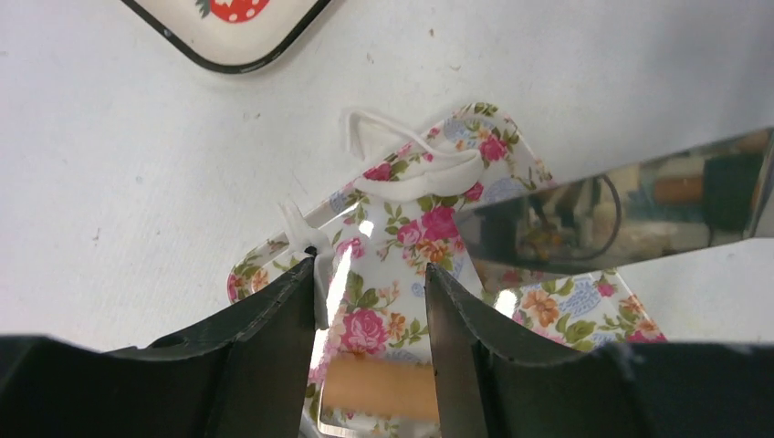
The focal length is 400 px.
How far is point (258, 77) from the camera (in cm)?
26.5
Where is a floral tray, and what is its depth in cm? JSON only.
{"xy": [581, 309], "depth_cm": 25.8}
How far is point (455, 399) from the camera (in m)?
0.085
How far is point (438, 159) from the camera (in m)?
0.261
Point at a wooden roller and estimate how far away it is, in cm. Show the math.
Pixel: (374, 387)
Edges: (380, 414), (386, 361)
Size in pixels = √((386 − 380)² + (414 − 361)²) = 53 px
True size ≈ 3.1 cm
Depth = focal length × true size ÷ size in pixels = 400 × 3.1 ÷ 53 = 23.4 cm
